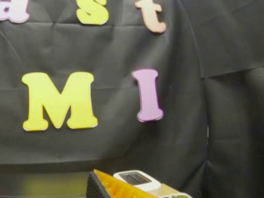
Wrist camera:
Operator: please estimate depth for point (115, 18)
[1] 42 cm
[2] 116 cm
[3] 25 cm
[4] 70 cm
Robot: [2] 116 cm
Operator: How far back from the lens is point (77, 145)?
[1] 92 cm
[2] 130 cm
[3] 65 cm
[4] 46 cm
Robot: [1] 92 cm
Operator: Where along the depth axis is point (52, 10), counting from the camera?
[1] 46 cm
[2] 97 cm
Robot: [2] 97 cm
